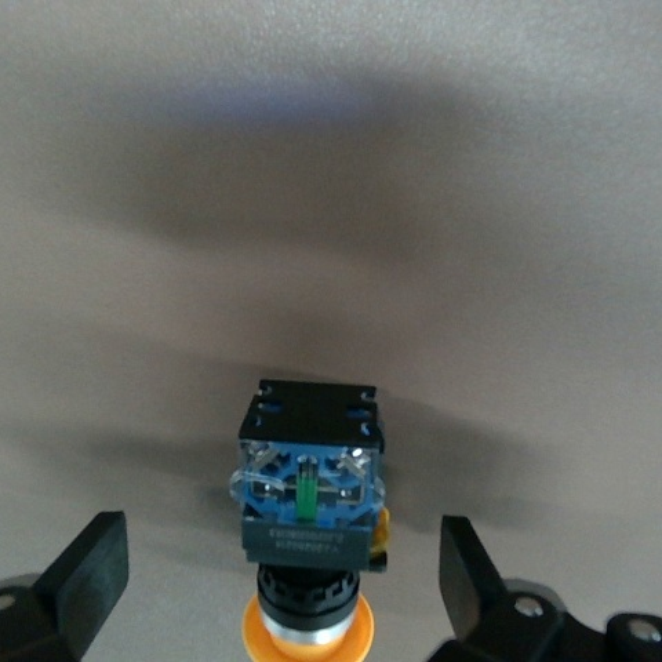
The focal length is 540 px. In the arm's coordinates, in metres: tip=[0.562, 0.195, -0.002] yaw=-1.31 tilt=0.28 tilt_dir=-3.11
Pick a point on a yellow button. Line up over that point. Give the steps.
Yellow button: pixel (311, 531)
Spot straight below the gripper: (288, 527)
Offset right in the image ≈ 0.009 m
Offset up in the image ≈ 0.022 m
Image right, in the arm's axes = (cos(yaw), sin(yaw)) = (cos(-1.31), sin(-1.31)) = (0.258, -0.966)
Image up, in the arm's axes = (-sin(yaw), cos(yaw)) = (0.966, 0.258)
Move = offset right × image right + offset up × image up = 0.009 × (0.258, -0.966) + 0.022 × (0.966, 0.258) = (0.024, -0.003) m
New position = tip + move = (0.562, 0.195) + (0.024, -0.003) = (0.586, 0.192) m
Length of the move = √(0.024² + (-0.003)²) = 0.024 m
Lined up before the move (within 0.02 m)? 0.024 ≥ 0.02, so no
